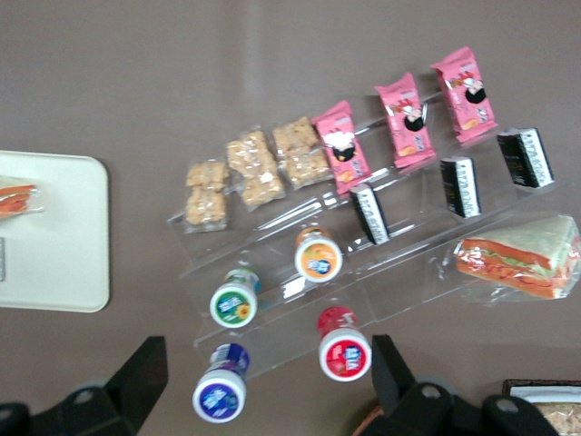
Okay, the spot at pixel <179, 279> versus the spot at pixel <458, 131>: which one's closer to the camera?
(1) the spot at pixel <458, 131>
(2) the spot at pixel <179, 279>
1
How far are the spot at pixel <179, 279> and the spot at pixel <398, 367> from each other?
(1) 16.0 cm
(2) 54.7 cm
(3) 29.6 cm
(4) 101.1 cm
2
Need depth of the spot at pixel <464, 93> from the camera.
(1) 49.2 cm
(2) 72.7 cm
1
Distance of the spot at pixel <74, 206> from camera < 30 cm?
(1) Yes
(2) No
2
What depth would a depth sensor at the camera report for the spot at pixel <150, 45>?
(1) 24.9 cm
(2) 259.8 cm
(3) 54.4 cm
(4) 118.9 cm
3
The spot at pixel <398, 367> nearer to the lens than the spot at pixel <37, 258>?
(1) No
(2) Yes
2
